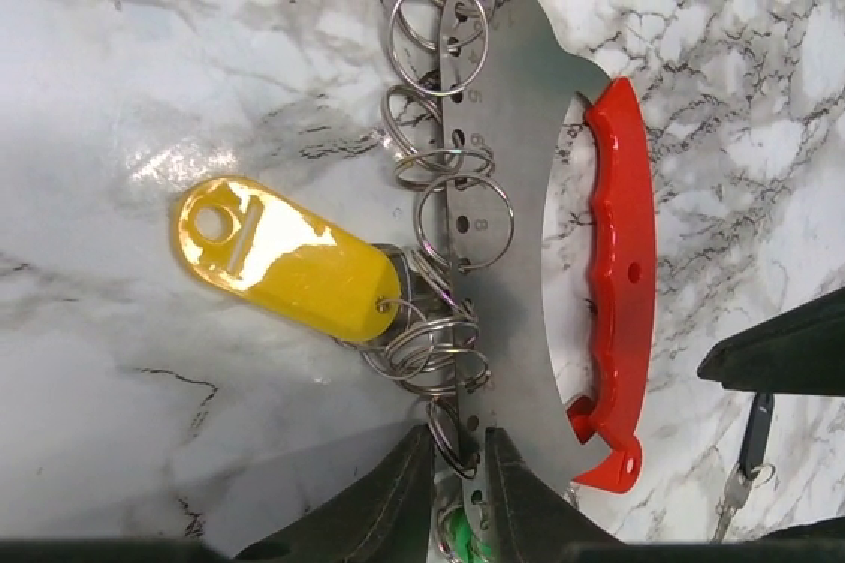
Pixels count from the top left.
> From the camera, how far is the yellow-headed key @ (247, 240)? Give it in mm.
113 millimetres
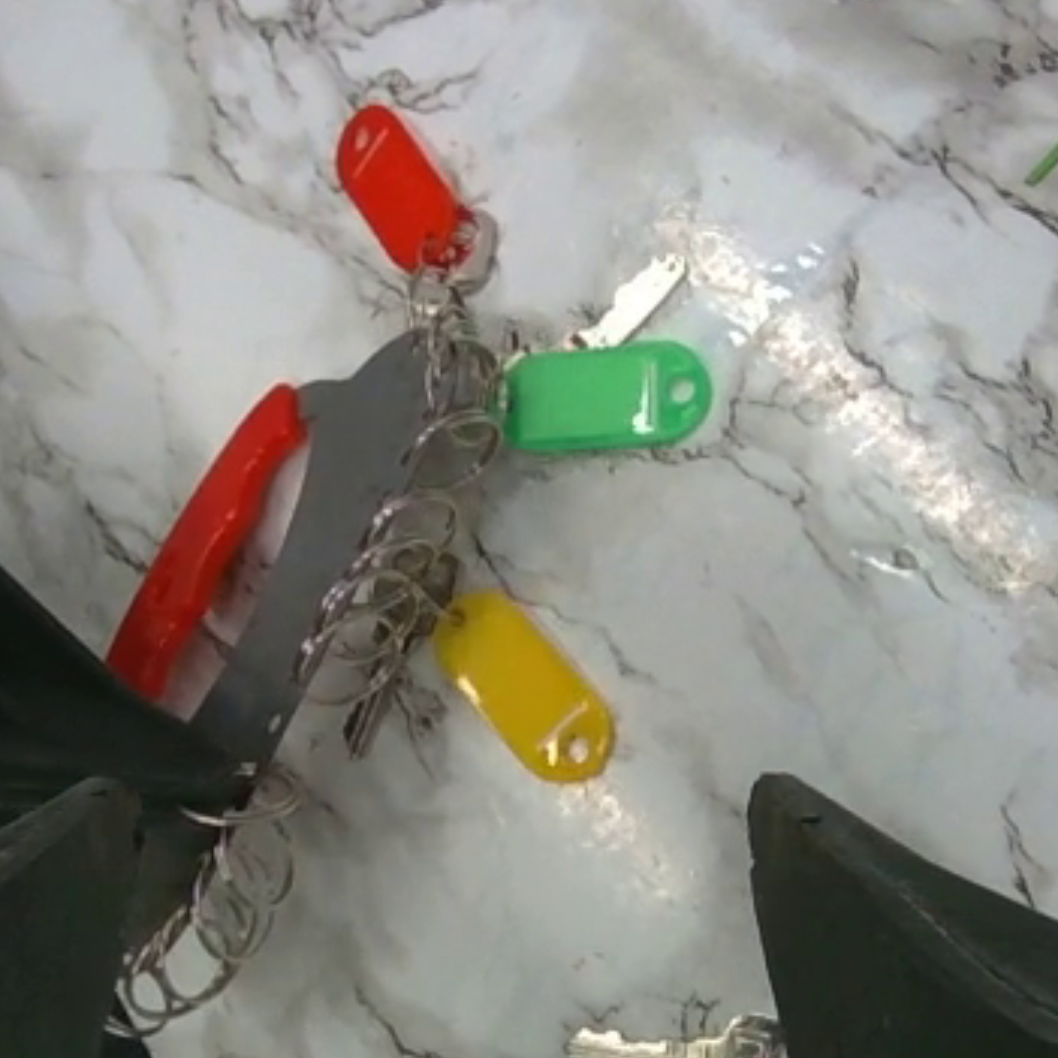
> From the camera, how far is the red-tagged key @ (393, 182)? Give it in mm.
281 millimetres
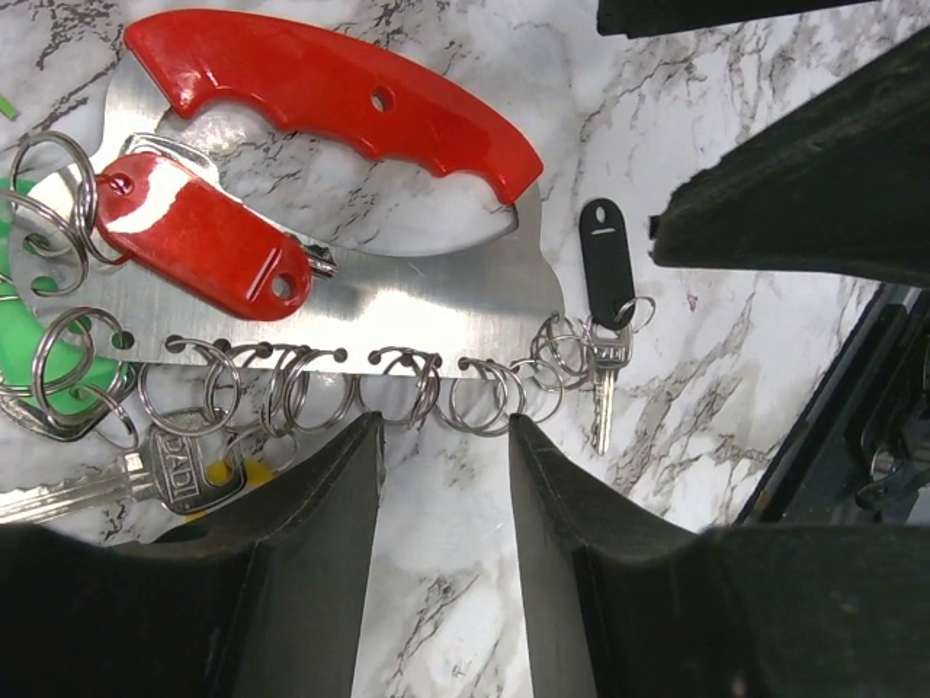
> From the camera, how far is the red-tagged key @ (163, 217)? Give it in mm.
121 millimetres
